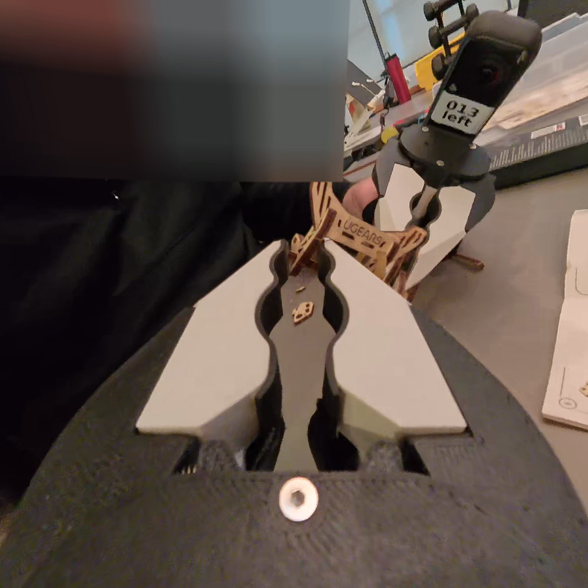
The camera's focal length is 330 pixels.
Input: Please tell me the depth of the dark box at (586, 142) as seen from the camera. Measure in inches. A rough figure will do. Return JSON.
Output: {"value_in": 11}
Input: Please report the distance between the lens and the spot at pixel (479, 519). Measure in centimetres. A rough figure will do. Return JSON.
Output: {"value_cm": 5}
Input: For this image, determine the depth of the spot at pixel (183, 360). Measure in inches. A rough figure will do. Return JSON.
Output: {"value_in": 3}
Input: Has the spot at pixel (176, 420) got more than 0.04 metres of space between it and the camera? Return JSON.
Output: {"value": true}
